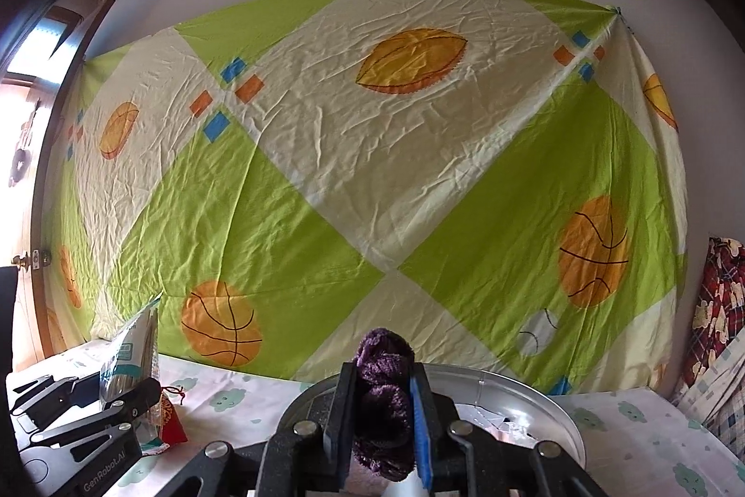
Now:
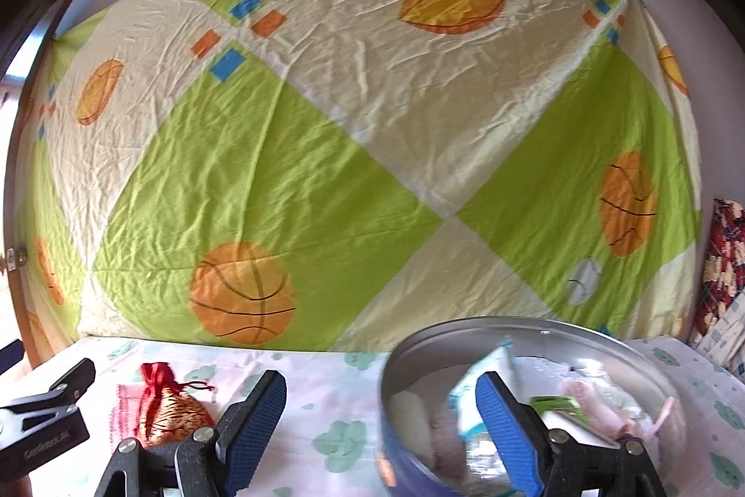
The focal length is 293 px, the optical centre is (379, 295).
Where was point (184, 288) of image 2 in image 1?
[177, 313]
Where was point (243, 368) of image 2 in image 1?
[218, 384]
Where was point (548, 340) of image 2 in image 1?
[484, 390]
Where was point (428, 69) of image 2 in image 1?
[377, 132]
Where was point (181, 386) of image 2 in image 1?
[162, 389]
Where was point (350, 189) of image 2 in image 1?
[303, 244]
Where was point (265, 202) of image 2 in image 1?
[238, 251]
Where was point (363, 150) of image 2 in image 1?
[314, 212]
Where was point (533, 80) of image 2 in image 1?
[486, 131]
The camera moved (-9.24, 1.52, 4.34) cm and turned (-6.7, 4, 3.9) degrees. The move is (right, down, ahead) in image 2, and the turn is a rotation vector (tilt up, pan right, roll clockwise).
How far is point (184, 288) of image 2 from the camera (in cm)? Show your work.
Match in image 1: (177, 313)
Lens distortion: too large to triangulate
Depth ≈ 32.3 cm
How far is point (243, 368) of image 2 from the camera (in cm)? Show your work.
Match in image 1: (218, 384)
Lens distortion: too large to triangulate
Depth ≈ 34.1 cm
